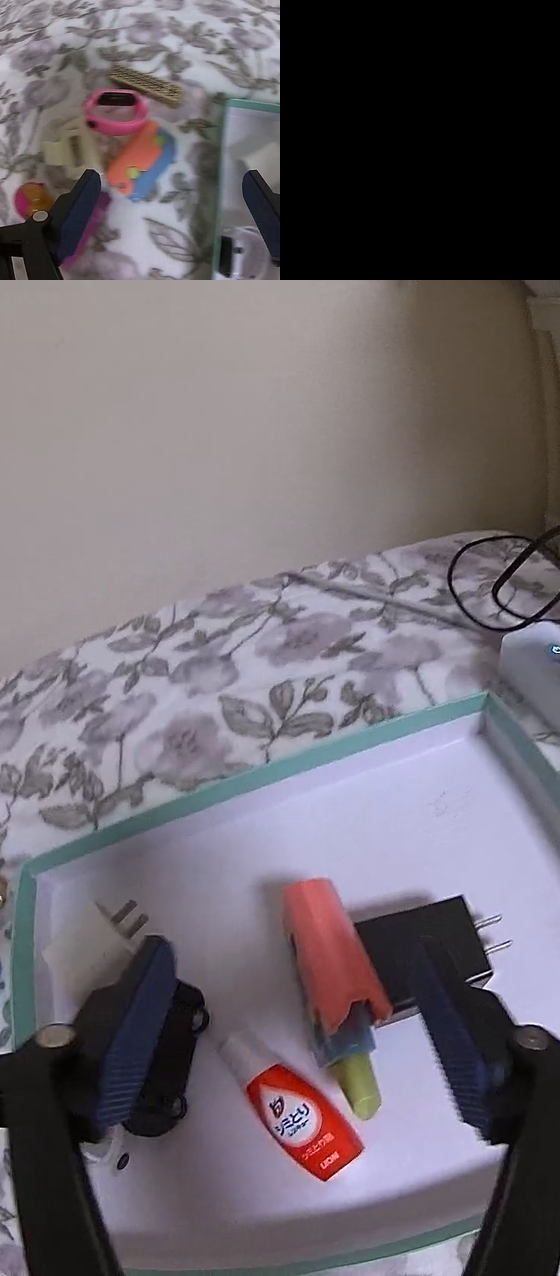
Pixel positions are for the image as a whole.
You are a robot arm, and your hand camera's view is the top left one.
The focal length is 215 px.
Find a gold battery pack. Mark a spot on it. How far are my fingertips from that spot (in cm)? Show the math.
Where the fingertips would meet: pixel (169, 172), depth ≈ 13.1 cm
Gold battery pack: pixel (145, 84), depth ≈ 22.5 cm
Forward = object depth - fingertip depth = 22.5 - 13.1 = 9.4 cm
Right of the fingertips ≈ -2.6 cm
Down from the fingertips ≈ -6.8 cm
Straight-line distance = √(forward² + right² + down²) = √(9.4² + (-2.6)² + (-6.8)²) = 11.9 cm
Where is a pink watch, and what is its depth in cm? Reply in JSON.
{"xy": [115, 113], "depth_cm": 22.3}
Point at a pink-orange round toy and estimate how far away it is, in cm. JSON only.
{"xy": [31, 199], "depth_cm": 14.3}
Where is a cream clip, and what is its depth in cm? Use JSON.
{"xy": [70, 150], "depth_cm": 18.0}
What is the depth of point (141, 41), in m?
0.27
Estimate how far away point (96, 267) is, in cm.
15.4
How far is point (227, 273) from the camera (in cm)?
13.5
